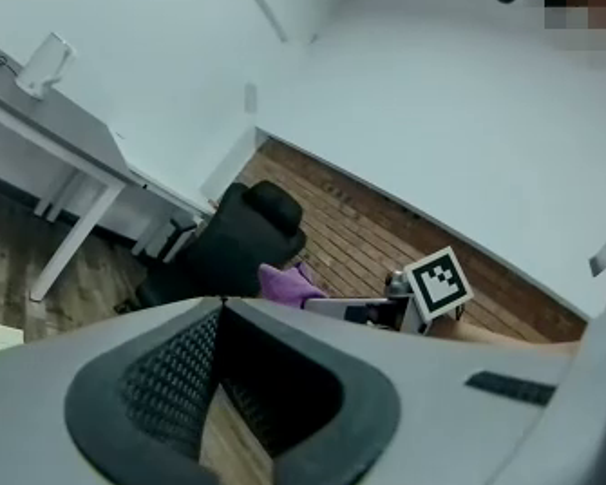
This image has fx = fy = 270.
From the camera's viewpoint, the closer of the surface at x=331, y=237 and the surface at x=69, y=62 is the surface at x=69, y=62.
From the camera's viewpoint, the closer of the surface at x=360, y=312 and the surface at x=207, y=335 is the surface at x=207, y=335.
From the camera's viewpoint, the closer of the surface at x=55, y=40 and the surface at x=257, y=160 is the surface at x=55, y=40.
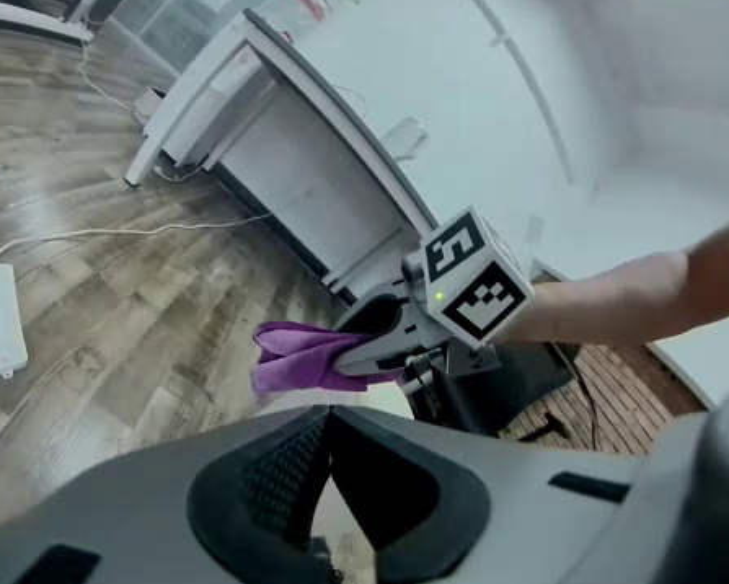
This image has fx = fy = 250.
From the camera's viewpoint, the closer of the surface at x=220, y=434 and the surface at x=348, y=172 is the surface at x=220, y=434.
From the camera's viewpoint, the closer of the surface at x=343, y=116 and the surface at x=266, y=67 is the surface at x=343, y=116.
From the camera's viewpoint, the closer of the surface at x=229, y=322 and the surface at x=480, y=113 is the surface at x=229, y=322.
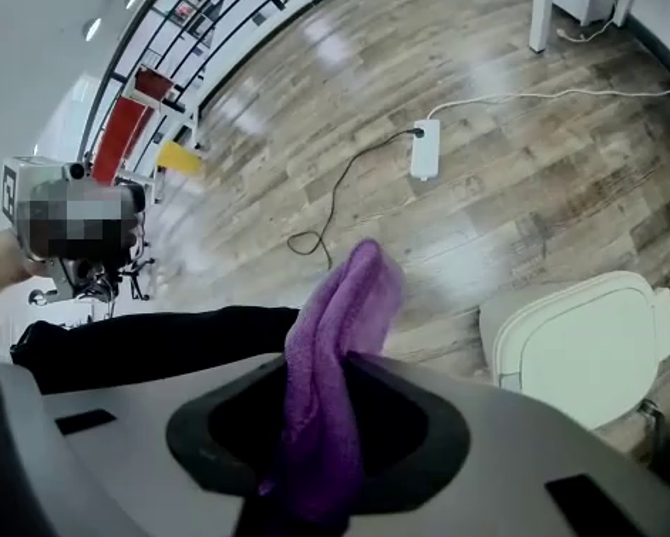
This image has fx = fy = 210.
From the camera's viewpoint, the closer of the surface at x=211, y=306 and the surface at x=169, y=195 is the surface at x=211, y=306.
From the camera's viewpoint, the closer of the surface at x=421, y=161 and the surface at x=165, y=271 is the surface at x=421, y=161.
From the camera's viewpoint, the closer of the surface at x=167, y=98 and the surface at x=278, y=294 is the surface at x=278, y=294.
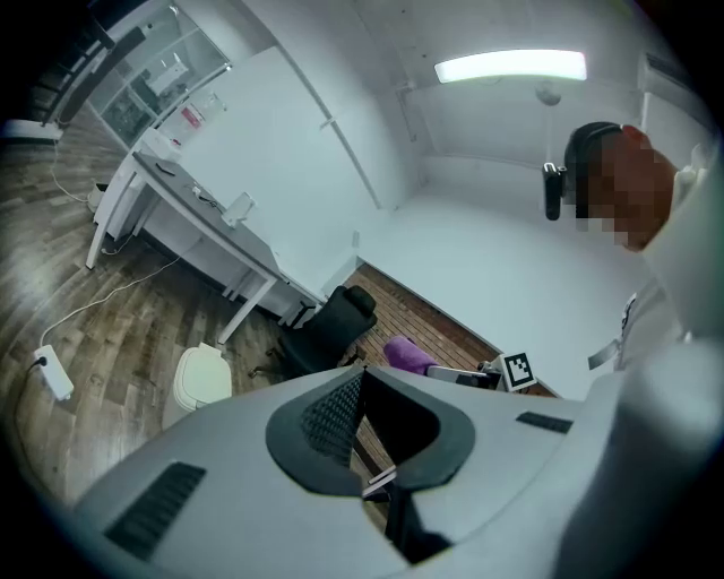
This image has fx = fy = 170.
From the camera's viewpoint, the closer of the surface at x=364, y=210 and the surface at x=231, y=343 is the surface at x=231, y=343.
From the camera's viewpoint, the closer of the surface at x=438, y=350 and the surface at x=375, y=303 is the surface at x=438, y=350.
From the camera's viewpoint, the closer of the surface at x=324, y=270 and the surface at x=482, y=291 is the surface at x=482, y=291.
